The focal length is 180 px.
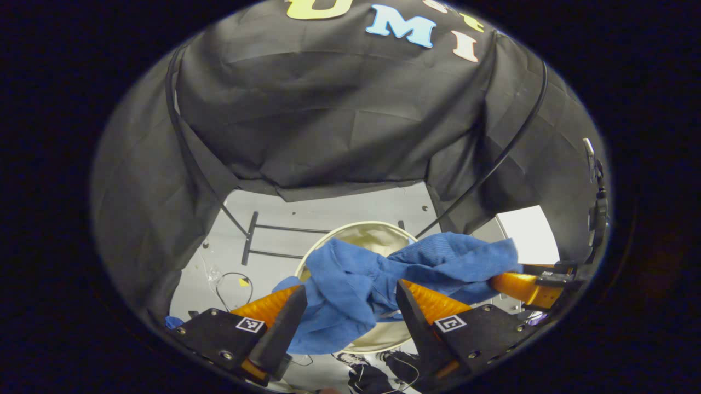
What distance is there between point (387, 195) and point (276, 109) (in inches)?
33.43

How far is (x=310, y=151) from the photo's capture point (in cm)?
81.4

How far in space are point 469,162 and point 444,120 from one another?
0.390 m

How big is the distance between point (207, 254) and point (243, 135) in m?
0.710

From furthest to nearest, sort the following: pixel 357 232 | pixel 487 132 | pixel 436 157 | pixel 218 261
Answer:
pixel 436 157 > pixel 487 132 > pixel 218 261 > pixel 357 232

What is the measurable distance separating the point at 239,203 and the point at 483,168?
149.3cm

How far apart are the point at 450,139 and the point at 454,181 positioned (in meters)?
0.344

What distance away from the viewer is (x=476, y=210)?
94.3 cm

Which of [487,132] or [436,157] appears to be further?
[436,157]

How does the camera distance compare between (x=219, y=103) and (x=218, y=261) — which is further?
(x=218, y=261)

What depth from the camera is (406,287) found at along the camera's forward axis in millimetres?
128

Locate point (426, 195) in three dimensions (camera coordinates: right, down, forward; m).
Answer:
(0.556, -0.038, 1.191)

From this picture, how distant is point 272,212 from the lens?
852 millimetres

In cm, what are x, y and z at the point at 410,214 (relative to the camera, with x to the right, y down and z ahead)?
(37.6, 10.4, 105.2)

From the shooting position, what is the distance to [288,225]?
831mm

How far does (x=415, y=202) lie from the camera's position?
1122 mm

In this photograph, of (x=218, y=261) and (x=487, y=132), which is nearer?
(x=218, y=261)

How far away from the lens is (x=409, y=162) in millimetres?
1041

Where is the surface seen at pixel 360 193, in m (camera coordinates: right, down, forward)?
(0.060, -0.047, 1.055)

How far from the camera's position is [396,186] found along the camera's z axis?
1144 mm

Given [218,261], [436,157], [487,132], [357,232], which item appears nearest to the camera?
[357,232]

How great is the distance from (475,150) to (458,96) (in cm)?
43.8

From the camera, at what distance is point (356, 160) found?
0.907m
